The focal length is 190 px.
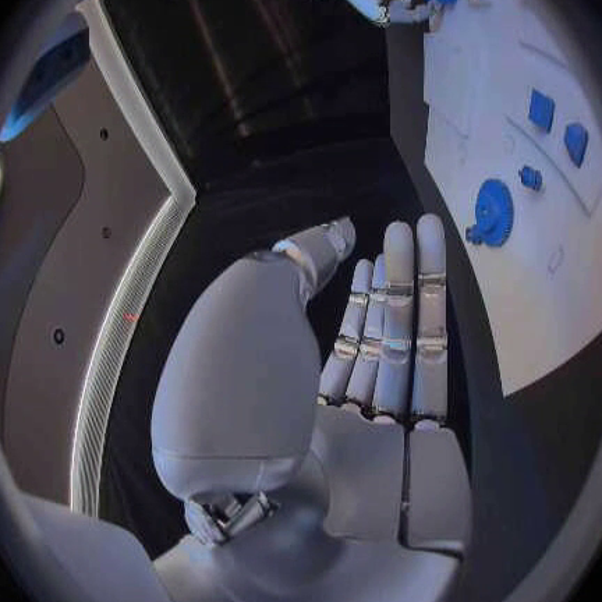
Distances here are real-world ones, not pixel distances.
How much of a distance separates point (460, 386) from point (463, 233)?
0.632ft

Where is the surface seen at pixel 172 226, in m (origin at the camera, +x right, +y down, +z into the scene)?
(-1.091, -0.497, 1.339)

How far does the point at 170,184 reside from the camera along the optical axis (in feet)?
4.549

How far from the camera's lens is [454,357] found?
0.829ft

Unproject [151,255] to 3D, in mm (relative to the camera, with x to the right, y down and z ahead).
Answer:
(-1133, -266, 1157)

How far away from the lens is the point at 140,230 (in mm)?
1204

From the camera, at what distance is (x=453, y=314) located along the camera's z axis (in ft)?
0.922

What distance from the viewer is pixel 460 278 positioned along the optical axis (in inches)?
9.74

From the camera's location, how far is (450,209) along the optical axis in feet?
0.817

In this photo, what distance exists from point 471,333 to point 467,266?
0.082 metres

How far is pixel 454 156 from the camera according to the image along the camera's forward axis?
0.195m

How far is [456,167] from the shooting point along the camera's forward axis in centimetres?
19.9

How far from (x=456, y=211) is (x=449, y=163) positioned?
0.064 metres

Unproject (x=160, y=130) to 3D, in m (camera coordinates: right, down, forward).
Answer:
(-1.275, -1.224, 1.163)

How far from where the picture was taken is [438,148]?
0.804 ft
